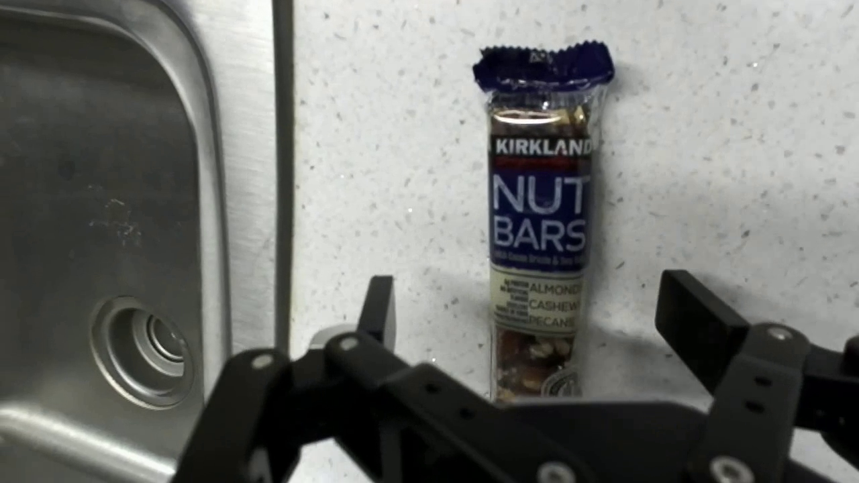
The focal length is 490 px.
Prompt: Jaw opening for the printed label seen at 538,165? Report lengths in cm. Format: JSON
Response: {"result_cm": 3.2}

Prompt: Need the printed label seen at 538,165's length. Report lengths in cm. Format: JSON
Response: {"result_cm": 6.6}

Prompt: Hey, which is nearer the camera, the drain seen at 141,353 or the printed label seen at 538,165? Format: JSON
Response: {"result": "printed label"}

